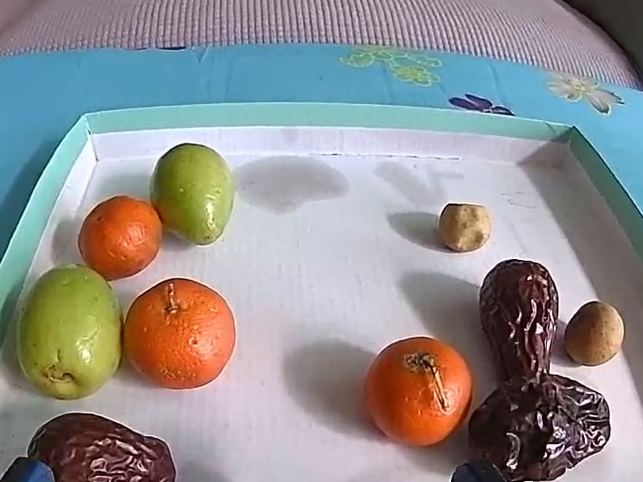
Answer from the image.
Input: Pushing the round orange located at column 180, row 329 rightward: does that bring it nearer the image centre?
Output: yes
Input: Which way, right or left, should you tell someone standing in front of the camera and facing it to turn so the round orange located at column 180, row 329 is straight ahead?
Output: right
